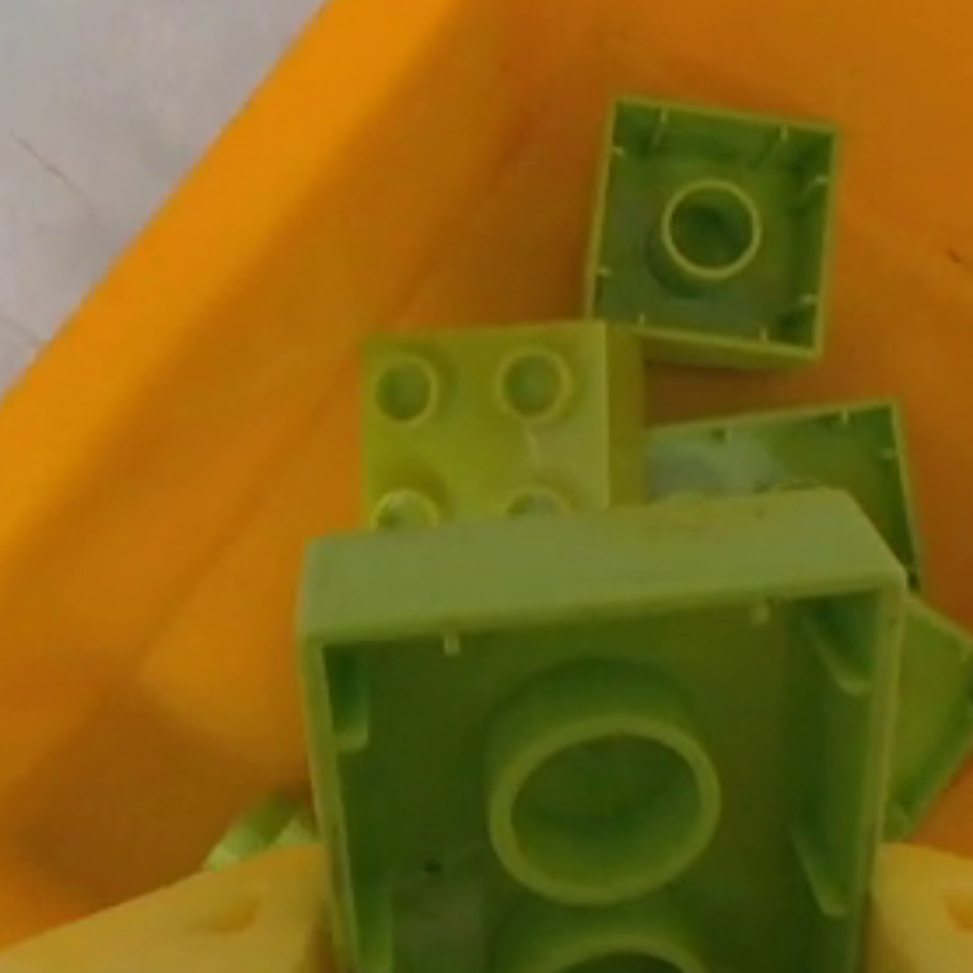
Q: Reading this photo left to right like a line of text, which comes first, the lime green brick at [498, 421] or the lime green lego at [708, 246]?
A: the lime green brick
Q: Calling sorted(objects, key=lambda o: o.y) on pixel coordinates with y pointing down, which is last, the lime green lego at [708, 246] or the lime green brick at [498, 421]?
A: the lime green brick
